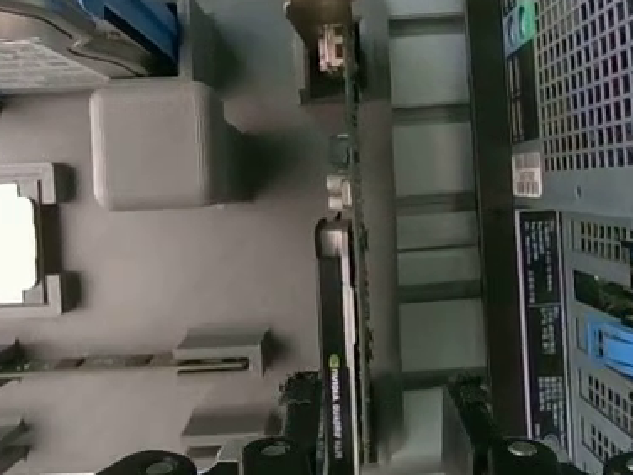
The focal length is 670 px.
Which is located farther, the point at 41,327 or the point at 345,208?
the point at 41,327

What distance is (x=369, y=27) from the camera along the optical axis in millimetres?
286

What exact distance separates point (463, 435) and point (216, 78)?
0.684 ft

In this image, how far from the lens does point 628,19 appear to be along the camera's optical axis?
6.30 inches

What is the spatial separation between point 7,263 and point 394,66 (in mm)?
186

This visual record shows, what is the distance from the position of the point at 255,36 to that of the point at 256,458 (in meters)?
0.223

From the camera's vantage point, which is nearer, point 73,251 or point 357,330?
point 357,330

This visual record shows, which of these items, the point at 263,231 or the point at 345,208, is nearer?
the point at 345,208

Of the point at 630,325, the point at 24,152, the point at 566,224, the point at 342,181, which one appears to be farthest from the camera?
the point at 24,152

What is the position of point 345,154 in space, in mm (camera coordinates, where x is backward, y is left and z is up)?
(-218, -10, 28)

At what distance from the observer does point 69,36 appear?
187 millimetres

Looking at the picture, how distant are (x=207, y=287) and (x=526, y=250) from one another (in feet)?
0.456

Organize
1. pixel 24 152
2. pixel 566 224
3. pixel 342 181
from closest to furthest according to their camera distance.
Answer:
pixel 342 181 < pixel 566 224 < pixel 24 152

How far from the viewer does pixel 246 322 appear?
297 millimetres

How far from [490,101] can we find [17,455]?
0.254m

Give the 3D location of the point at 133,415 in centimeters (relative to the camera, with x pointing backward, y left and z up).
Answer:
(-29.9, 8.0, -7.8)

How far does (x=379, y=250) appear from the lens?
0.965ft

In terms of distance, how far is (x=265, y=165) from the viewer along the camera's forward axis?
0.960 ft

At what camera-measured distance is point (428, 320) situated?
301 mm

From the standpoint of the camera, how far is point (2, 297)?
0.284 m

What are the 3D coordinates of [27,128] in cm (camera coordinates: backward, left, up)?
(-29.3, 12.6, 4.8)

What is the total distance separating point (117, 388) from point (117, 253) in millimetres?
59

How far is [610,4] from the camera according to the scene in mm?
169
